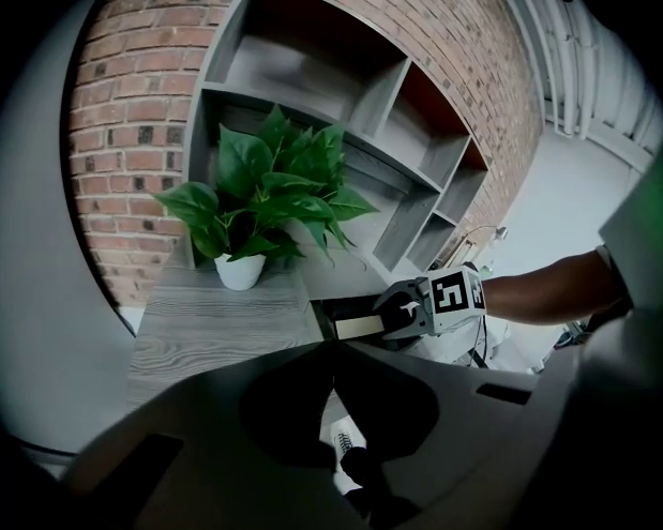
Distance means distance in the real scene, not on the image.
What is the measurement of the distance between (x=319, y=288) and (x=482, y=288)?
0.937 feet

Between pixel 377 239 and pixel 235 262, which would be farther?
pixel 377 239

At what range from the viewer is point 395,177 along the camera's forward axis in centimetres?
46.3

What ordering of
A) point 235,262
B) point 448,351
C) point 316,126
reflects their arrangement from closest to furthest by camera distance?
point 235,262
point 316,126
point 448,351

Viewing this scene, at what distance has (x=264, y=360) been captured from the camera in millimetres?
65

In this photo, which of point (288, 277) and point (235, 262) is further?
point (288, 277)

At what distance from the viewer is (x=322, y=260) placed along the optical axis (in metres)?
0.409

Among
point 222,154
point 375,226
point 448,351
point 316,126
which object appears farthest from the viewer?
point 375,226

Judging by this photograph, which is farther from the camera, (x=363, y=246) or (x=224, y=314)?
(x=363, y=246)

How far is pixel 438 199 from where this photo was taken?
17.20 inches

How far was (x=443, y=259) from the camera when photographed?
824mm

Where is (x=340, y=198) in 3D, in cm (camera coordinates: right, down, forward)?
(1.3, -9.9, 23.0)

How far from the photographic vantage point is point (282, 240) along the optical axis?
0.255 meters

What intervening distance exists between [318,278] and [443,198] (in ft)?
2.311

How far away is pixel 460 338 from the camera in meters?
0.427

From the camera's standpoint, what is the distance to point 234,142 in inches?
5.39

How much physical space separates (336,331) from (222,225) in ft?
0.846

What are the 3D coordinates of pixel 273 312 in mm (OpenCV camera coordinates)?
(-110, 90, 292)

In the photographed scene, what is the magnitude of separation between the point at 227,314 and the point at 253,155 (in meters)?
0.249

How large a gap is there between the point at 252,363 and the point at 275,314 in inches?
9.66

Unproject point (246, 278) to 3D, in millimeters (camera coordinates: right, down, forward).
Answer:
(-158, 26, 283)

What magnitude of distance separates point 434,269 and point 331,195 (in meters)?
0.755

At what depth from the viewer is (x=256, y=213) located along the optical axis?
215 millimetres
